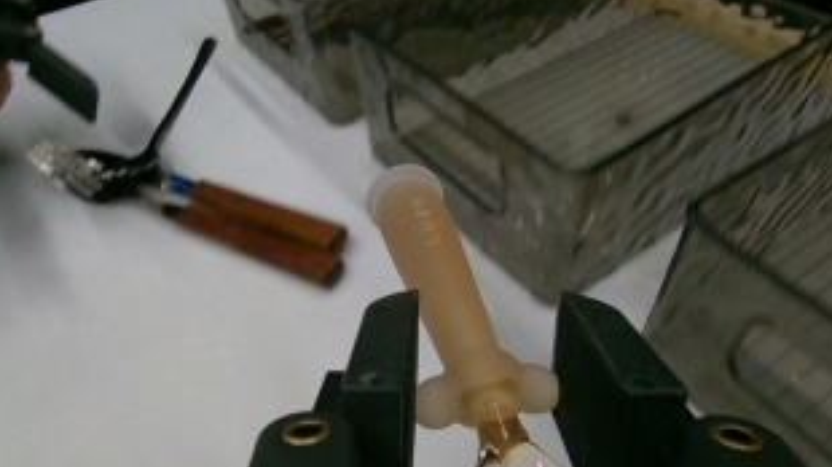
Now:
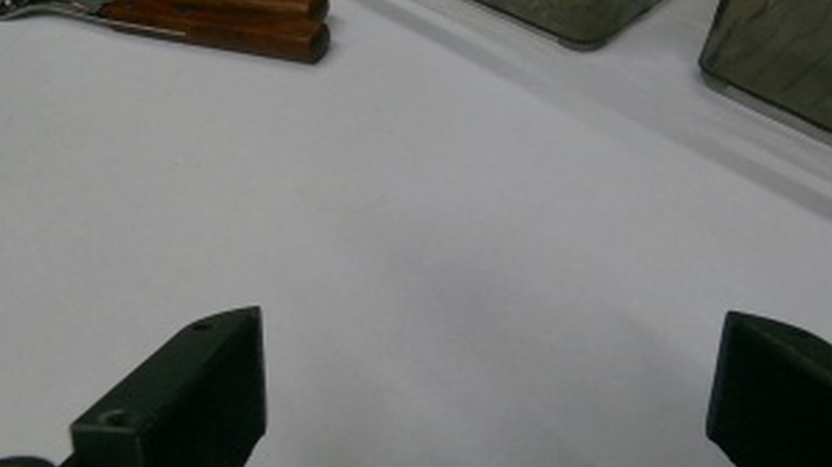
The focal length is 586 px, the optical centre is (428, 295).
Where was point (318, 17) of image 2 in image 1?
[334, 251]
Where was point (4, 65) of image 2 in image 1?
[94, 253]
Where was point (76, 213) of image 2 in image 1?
[126, 417]
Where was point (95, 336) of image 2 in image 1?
out of view
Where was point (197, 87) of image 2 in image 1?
[234, 300]
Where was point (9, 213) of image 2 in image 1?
[79, 408]
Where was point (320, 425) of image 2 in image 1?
out of view
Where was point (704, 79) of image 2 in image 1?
hidden
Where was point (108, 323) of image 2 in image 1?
out of view
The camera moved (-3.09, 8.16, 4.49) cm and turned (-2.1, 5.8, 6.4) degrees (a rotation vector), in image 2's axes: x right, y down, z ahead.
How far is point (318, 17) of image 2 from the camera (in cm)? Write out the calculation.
Match in image 1: (334, 251)
Lens distortion: small
With the camera's turn undone = (334, 251) rotated by (2.1, -5.8, -6.4) degrees = (266, 243)
Disparity in y = 243 - 17 = 226 px
Pixels from centre = 243 - 295 = -52 px
Depth = (focal length * move down - pixels from centre * move ahead) / disparity = (586 * 8.16 - (-52) * 4.49) / 226 = (4781.76 - (-233.48)) / 226 = 5015.24 / 226 = 22.2 cm
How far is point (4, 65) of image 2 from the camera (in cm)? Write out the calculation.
Match in image 1: (94, 253)
Lens distortion: small
With the camera's turn undone = (94, 253) rotated by (2.1, -5.8, -6.4) degrees = (5, 271)
Disparity in y = 271 - 65 = 206 px
Pixels from centre = 271 - 295 = -24 px
Depth = (focal length * move down - pixels from centre * move ahead) / disparity = (586 * 8.16 - (-24) * 4.49) / 206 = (4781.76 - (-107.76)) / 206 = 4889.52 / 206 = 23.7 cm
